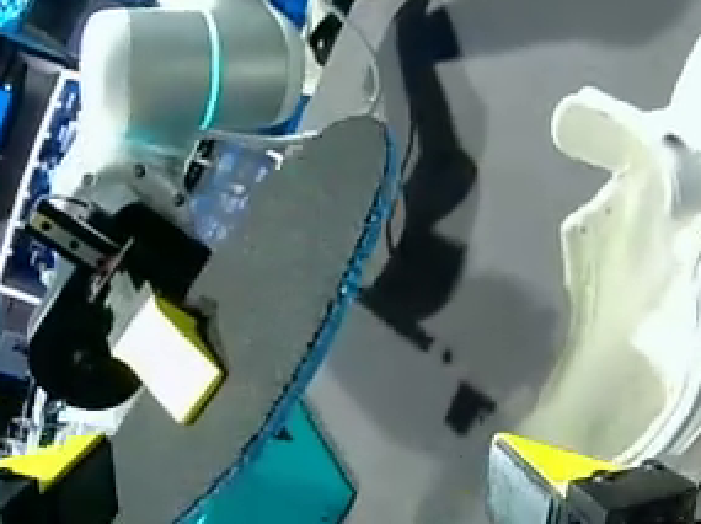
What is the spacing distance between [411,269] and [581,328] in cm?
29.1

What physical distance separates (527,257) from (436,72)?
30.5cm

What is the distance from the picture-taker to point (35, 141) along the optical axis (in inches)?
200.30

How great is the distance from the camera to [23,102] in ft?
16.172

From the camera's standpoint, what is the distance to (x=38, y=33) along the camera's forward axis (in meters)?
2.120

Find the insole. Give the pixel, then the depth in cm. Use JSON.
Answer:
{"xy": [257, 357], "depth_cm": 14.3}

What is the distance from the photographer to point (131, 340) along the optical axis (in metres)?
0.162

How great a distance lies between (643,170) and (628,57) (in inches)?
7.63

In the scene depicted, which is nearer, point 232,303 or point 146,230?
point 232,303

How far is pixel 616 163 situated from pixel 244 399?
0.186 metres

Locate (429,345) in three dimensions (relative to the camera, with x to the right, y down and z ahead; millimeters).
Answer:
(71, 75, 462)

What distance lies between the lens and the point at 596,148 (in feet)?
0.649

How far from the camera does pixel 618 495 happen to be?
0.217 feet

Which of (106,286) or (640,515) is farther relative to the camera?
(106,286)

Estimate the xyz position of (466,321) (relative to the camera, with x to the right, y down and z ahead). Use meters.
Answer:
(0.098, 0.050, 0.431)

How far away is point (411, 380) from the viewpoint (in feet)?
1.518

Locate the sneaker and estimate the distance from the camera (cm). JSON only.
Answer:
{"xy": [689, 259], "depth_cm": 17.0}

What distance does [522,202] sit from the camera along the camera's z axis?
41.7cm

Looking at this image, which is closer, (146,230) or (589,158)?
(589,158)
